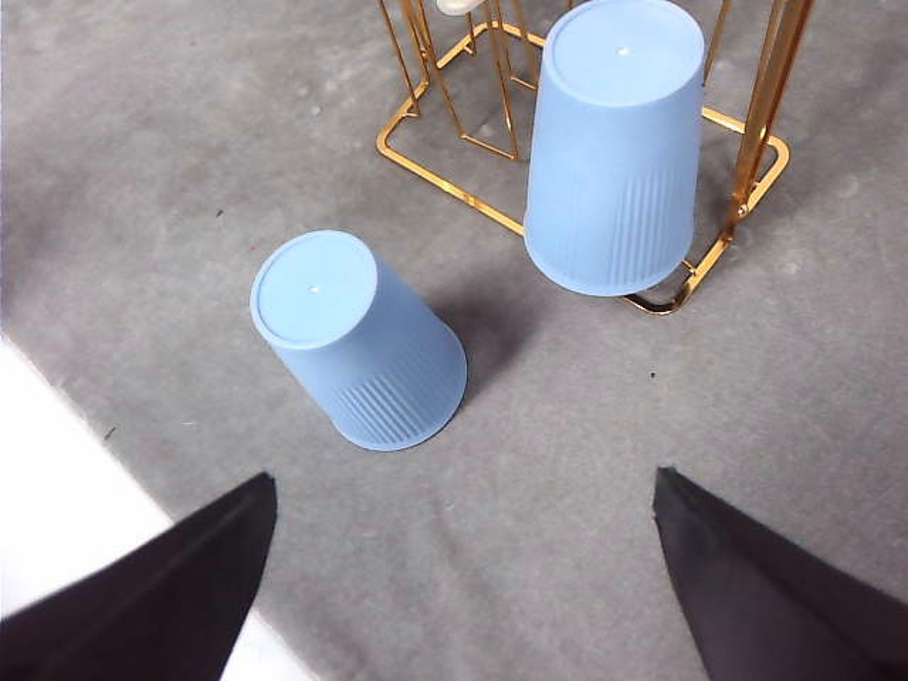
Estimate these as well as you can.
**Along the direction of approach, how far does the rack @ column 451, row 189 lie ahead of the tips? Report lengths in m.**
about 0.30 m

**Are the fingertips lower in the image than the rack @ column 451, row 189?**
yes

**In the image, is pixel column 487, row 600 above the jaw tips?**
no

